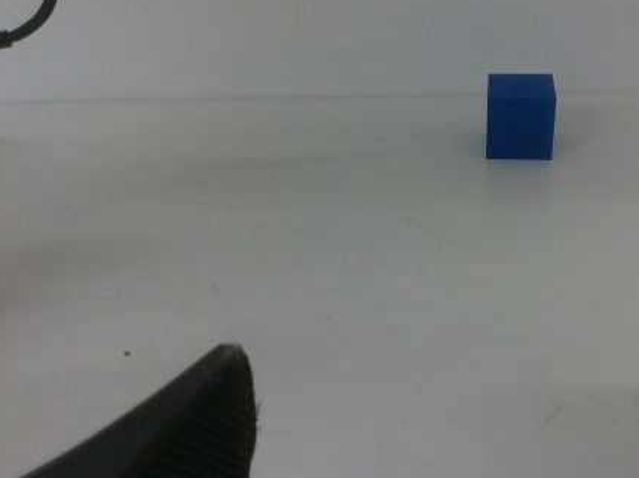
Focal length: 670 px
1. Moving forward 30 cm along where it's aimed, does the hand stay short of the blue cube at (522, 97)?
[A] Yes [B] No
A
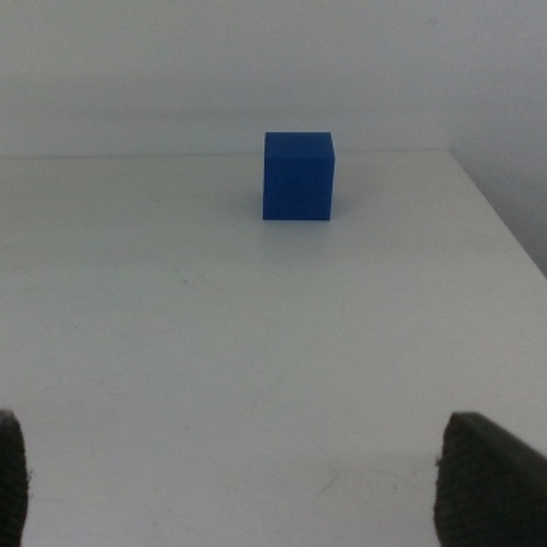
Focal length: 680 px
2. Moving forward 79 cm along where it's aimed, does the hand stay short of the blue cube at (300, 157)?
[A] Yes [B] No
B
